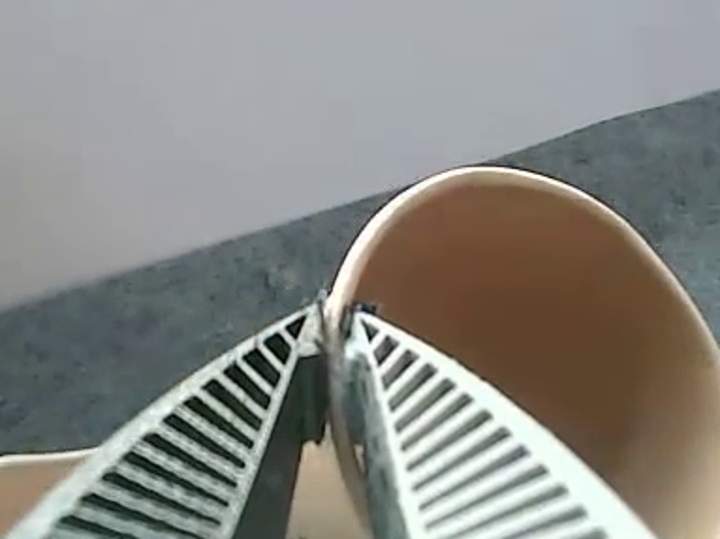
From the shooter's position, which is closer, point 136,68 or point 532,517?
point 532,517

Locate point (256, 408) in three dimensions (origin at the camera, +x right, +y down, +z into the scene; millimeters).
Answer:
(-13, 18, 111)

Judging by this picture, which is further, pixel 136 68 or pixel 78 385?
pixel 78 385

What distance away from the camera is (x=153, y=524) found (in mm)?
91

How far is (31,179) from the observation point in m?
0.41

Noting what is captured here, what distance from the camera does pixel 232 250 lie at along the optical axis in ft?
1.63

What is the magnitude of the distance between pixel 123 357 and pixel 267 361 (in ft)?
1.14

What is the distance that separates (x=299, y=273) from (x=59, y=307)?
0.439 ft

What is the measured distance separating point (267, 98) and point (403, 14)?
8.3 centimetres

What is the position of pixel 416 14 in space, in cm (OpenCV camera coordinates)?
(3.0, -13.4, 43.8)

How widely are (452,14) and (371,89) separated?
5.9 centimetres

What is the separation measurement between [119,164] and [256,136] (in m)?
0.07

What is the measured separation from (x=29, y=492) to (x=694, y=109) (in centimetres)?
49.0

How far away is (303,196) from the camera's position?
501mm

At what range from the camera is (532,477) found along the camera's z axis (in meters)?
0.09

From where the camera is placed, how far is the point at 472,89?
0.49 m

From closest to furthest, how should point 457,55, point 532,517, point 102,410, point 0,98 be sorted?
point 532,517 → point 0,98 → point 102,410 → point 457,55

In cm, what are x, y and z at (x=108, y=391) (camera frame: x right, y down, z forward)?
(-12.7, 6.1, 43.6)

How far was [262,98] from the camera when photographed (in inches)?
17.22

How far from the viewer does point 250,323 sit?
1.512ft

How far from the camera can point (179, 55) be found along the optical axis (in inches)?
15.62

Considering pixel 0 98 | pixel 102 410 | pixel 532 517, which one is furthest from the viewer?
pixel 102 410

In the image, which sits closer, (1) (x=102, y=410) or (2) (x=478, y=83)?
(1) (x=102, y=410)
